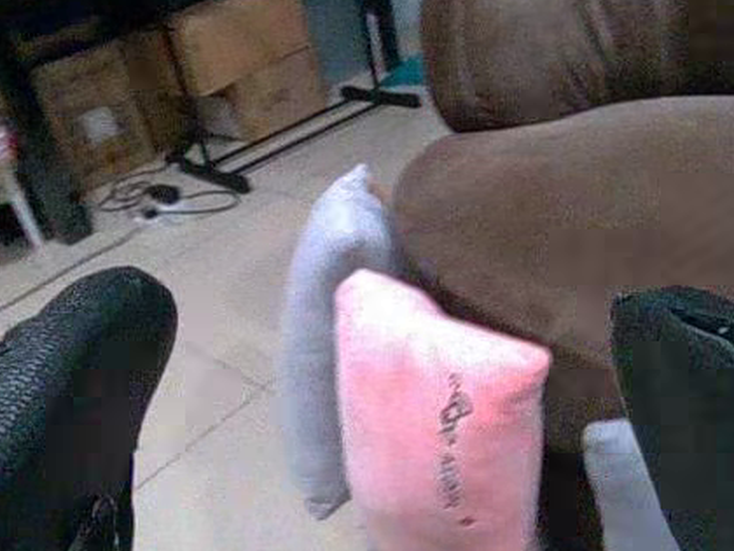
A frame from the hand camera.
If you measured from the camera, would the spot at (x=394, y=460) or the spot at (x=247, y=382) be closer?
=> The spot at (x=394, y=460)
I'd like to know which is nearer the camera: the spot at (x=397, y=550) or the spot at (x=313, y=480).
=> The spot at (x=397, y=550)
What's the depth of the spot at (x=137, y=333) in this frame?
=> 8 cm
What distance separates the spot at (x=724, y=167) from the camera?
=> 69 cm
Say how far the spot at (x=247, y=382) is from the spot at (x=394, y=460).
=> 58 cm
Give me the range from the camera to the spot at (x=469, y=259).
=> 71 cm
